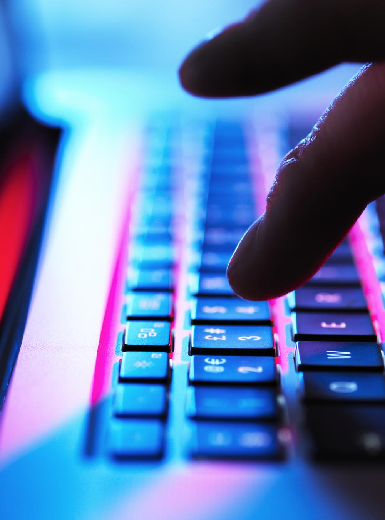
What does the dark key at (236, 441) measure lengthwise? -> ~1.5cm
Okay, and how long is the keyboard key at (231, 403)? -> ~1.6cm
What distance separates the keyboard key at (231, 403) from the dark key at (236, 441)? -> ~0.8cm
Give me the depth of the dark key at (236, 441). -> ~13.5cm
